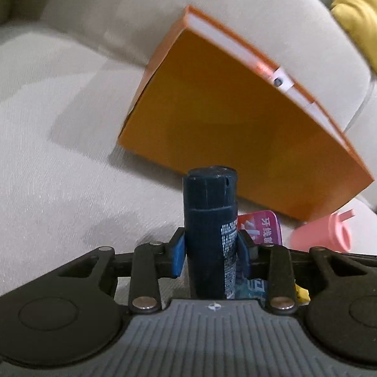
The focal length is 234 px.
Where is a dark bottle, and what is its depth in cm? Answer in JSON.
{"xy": [210, 216], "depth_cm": 11.8}
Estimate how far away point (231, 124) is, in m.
0.18
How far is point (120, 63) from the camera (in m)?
0.27
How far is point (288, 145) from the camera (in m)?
0.20
